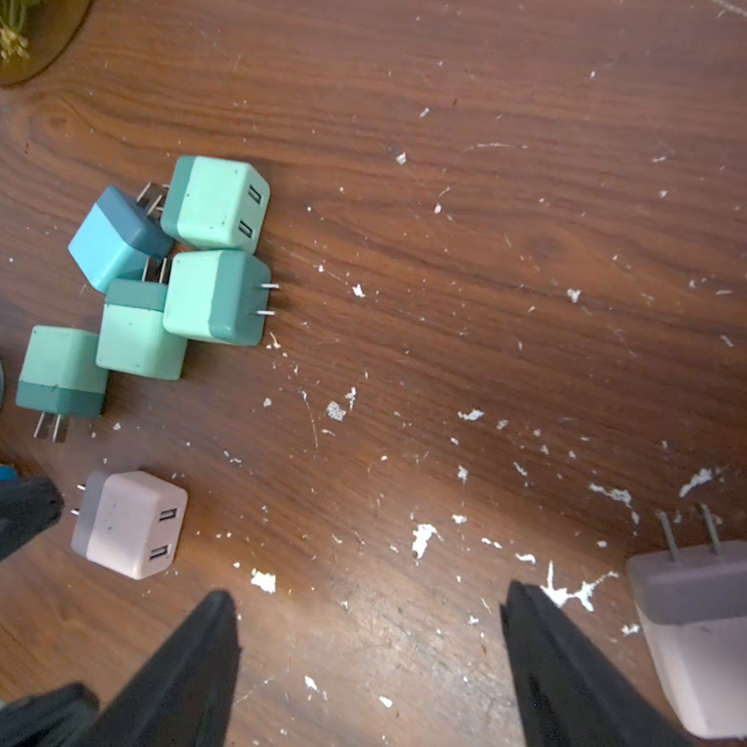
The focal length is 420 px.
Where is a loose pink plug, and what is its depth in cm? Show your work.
Pixel: (129, 533)
Opposite edges: (80, 509), (179, 536)
Span in pixels = sqrt((179 - 80)^2 + (536 - 509)^2) = 103 px
True span: about 5.3 cm
Distance = focal length * true span / span in pixels = 420 * 5.3 / 103 = 21.6 cm
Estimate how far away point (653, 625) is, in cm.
13.8
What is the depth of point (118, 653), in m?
0.23
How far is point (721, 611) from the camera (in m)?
0.13
